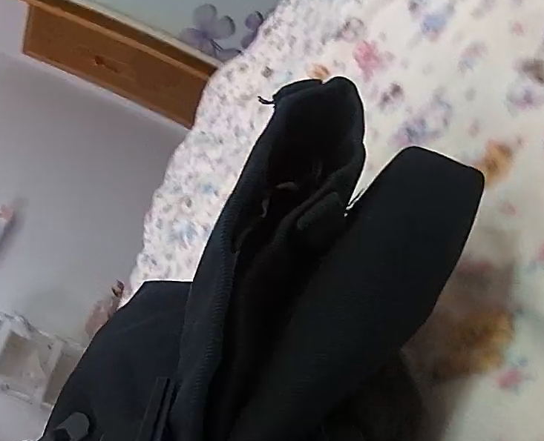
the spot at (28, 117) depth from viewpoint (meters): 2.965
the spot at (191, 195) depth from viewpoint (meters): 0.920
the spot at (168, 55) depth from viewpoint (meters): 2.379
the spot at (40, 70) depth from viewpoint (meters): 3.240
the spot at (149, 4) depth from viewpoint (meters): 2.195
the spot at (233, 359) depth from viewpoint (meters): 0.096
